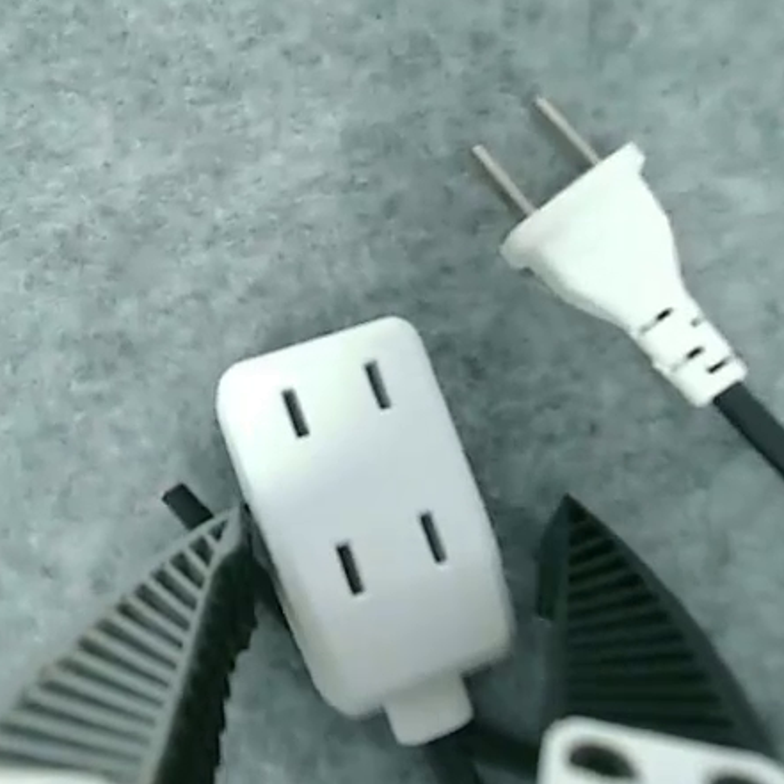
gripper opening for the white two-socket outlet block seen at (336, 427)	3.2 centimetres
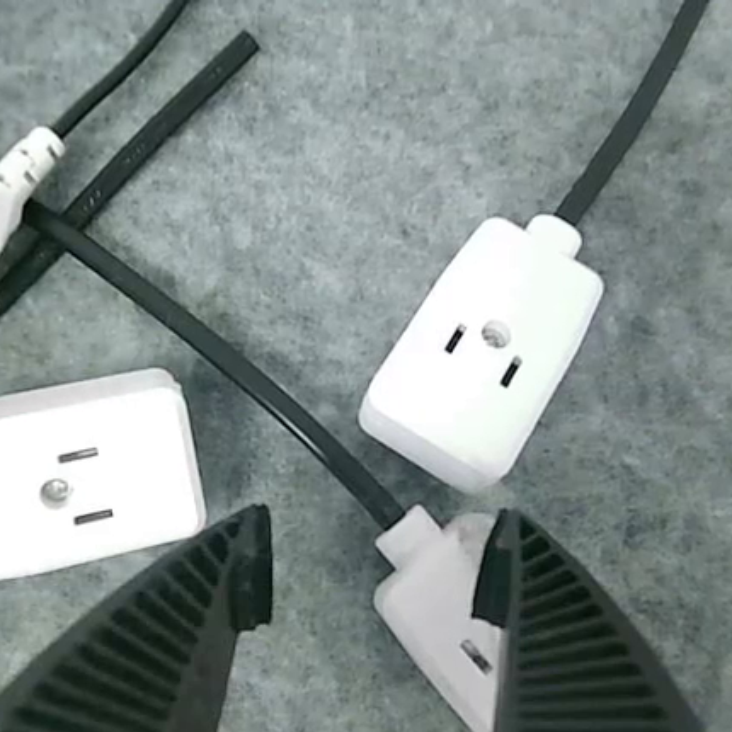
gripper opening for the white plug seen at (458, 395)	3.0 centimetres
